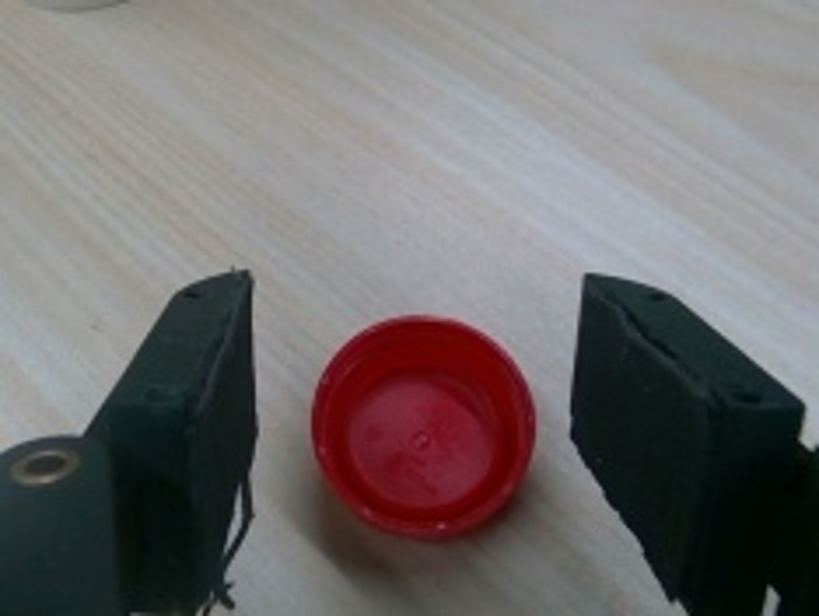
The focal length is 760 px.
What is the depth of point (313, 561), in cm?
11.4
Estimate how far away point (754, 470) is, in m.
0.07
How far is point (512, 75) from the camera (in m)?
0.16
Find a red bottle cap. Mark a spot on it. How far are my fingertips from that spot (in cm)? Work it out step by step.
Where the fingertips would meet: at (409, 323), depth ≈ 11.2 cm
Red bottle cap: at (425, 411), depth ≈ 12.1 cm
Forward = object depth - fingertip depth = 12.1 - 11.2 = 0.9 cm
Right of the fingertips ≈ 0.3 cm
Down from the fingertips ≈ 1.5 cm
Total distance = sqrt(forward^2 + right^2 + down^2) = sqrt(0.9^2 + 0.3^2 + 1.5^2) = 1.8 cm
